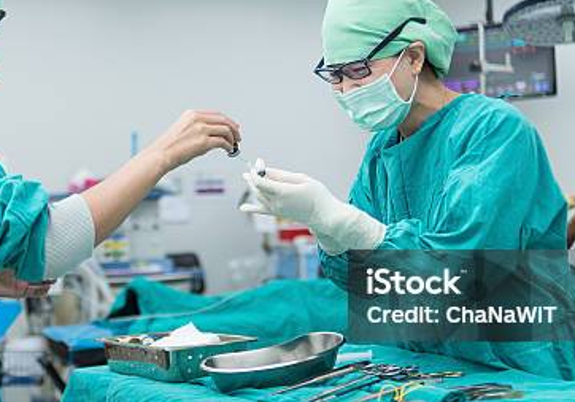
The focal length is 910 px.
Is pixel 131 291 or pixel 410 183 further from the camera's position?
pixel 131 291

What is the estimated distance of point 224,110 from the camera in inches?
272

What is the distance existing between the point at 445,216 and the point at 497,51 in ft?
16.3

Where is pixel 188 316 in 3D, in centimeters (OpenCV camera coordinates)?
(-42, 48, 379)

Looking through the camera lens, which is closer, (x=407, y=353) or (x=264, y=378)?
(x=264, y=378)

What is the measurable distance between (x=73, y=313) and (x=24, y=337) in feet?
1.60

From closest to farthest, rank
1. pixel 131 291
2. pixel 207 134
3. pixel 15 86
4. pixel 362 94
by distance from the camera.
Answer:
pixel 207 134 < pixel 362 94 < pixel 131 291 < pixel 15 86

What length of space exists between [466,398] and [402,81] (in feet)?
2.66

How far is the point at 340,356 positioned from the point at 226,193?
5001 mm

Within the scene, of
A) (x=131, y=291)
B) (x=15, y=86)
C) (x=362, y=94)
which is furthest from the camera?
(x=15, y=86)

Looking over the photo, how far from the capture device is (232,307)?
3.89 m

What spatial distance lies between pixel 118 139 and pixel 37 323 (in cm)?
153

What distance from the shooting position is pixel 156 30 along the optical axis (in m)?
6.78

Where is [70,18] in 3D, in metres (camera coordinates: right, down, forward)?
(-1.58, -1.33, 6.54)

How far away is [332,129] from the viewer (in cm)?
724

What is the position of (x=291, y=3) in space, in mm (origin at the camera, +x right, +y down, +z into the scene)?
(31, -1565, 7177)

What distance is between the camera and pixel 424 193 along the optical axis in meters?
2.02

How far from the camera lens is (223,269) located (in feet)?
22.9

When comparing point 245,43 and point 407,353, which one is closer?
point 407,353

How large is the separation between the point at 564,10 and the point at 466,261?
2141mm

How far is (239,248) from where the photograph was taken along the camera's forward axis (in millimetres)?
7024

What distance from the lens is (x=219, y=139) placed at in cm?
165

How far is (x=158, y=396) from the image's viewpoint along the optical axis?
66.8 inches
